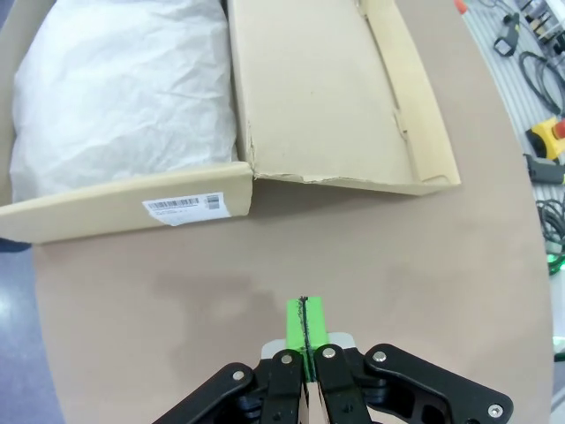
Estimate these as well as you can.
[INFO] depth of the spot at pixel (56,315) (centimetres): 23.6
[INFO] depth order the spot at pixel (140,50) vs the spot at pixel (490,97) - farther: spot at pixel (490,97)
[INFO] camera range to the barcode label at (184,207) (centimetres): 19.8
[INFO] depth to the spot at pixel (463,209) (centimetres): 32.2
